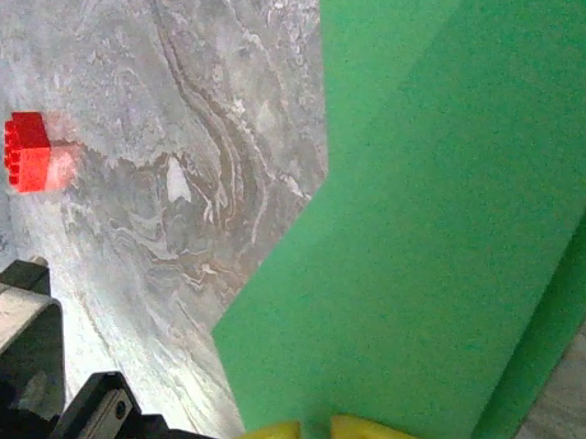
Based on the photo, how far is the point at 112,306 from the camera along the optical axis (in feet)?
0.998

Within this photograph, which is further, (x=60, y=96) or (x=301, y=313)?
(x=60, y=96)

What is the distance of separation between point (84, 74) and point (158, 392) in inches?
6.84

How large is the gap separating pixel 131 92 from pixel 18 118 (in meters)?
0.197

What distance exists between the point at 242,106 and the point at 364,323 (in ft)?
0.281

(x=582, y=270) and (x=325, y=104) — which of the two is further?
(x=325, y=104)

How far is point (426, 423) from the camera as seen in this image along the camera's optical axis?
0.087 metres

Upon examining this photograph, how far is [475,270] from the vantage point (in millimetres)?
79

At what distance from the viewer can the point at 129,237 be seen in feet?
0.841

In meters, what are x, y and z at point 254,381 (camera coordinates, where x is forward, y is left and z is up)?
(0.107, 0.008, -0.036)

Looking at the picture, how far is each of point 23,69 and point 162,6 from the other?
278mm

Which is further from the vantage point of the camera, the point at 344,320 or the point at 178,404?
the point at 178,404

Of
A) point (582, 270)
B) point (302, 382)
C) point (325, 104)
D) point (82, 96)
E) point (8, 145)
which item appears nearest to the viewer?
point (582, 270)

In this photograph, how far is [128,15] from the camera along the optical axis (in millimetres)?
211

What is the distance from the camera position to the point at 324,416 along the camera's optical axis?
9.5 cm

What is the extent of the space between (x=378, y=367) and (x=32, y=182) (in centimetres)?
38.6

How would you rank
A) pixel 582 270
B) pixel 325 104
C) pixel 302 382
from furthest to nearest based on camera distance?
pixel 325 104, pixel 302 382, pixel 582 270

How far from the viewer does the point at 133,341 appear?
0.284m

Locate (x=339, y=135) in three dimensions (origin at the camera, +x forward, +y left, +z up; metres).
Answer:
(0.115, -0.011, 0.019)

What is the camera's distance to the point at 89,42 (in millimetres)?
258

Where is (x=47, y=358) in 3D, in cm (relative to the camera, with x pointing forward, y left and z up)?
(11.2, 5.5, -3.1)

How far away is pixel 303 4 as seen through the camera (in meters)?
0.121

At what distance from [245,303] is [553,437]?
0.063 metres
